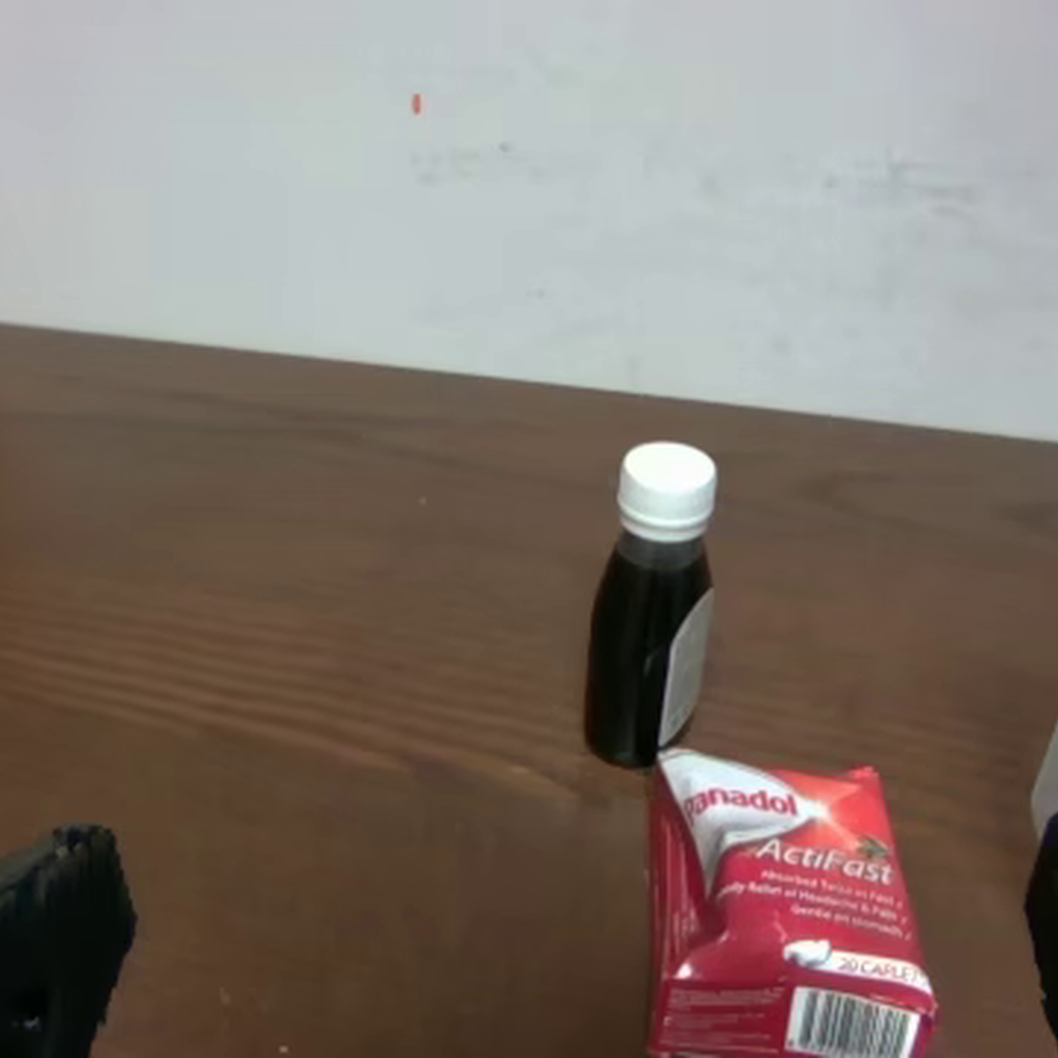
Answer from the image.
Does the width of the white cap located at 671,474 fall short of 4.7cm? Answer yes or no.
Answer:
yes
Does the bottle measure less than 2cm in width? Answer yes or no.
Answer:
no
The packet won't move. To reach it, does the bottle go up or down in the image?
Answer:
down
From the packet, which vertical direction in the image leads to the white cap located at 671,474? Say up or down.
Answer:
up
